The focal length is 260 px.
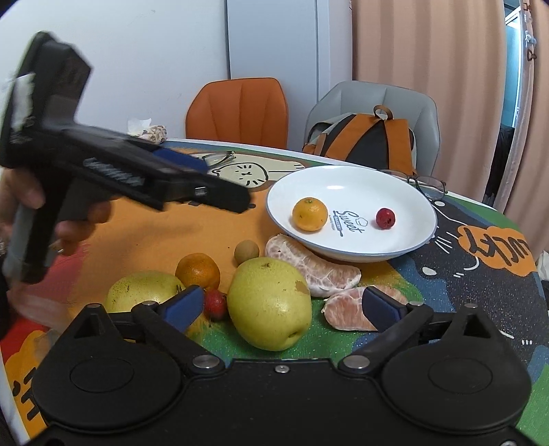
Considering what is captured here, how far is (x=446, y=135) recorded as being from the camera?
3.797ft

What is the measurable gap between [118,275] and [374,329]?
0.892 ft

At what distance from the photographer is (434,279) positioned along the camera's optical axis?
235 millimetres

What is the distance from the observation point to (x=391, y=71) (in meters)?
1.148

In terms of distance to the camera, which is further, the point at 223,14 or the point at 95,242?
the point at 223,14

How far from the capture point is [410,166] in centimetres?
61.9

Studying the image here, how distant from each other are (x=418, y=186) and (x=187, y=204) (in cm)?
38.0

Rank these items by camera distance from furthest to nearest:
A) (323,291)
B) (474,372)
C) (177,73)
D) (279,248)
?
(177,73)
(279,248)
(323,291)
(474,372)

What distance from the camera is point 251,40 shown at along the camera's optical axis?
0.991 meters

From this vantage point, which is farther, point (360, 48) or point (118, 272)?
point (360, 48)

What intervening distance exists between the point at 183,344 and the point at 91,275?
0.901 ft

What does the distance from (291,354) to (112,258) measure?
0.247 m

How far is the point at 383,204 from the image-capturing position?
0.335m

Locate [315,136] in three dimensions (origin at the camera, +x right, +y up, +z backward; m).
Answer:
(0.115, 0.300, -0.811)

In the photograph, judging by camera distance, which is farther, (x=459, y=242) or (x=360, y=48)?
(x=360, y=48)

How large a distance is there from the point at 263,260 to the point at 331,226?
14.0 cm

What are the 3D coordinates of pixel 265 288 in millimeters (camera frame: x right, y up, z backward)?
(-10, -41, -166)

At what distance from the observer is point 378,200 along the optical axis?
0.342 m

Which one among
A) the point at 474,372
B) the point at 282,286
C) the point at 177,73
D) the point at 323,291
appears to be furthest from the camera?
the point at 177,73

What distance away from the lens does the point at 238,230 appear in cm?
31.6

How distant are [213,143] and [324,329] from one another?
58.6cm

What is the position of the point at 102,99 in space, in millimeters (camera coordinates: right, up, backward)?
(-643, 457, -669)

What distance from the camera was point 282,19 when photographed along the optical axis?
2.857 feet
